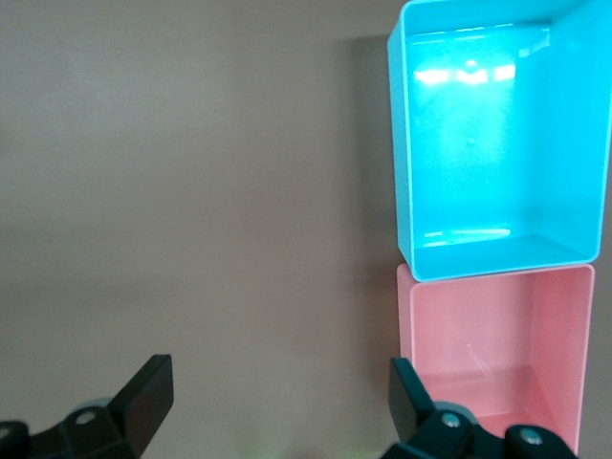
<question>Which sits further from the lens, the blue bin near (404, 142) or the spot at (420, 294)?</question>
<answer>the spot at (420, 294)</answer>
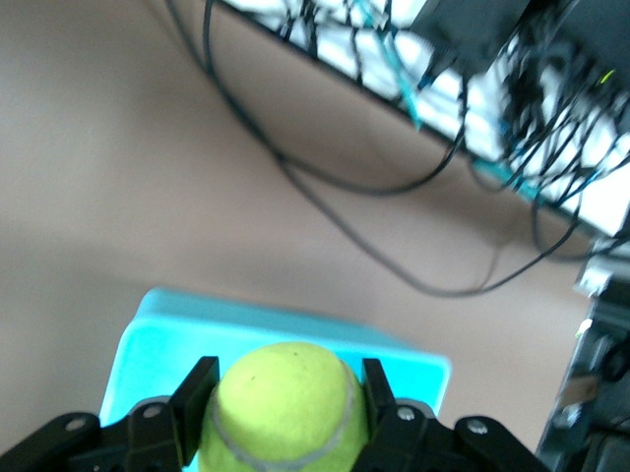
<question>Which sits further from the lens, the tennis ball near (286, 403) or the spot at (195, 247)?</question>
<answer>the spot at (195, 247)</answer>
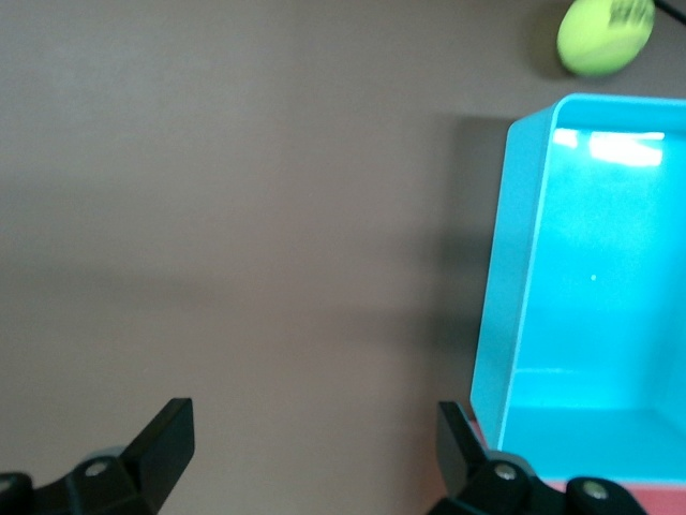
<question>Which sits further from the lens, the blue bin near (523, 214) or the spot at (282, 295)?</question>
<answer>the spot at (282, 295)</answer>
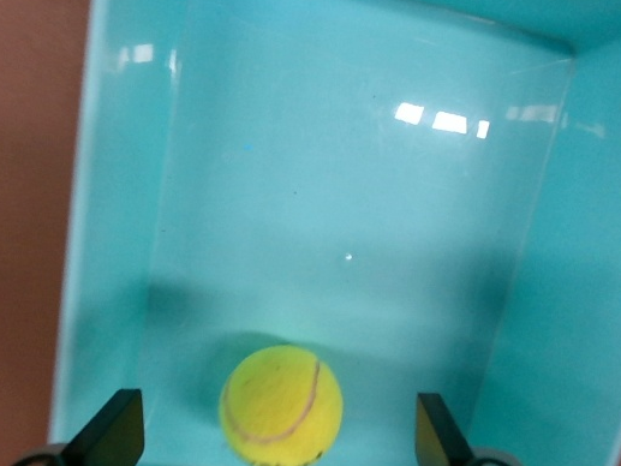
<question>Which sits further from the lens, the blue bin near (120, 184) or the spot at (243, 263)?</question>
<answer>the spot at (243, 263)</answer>
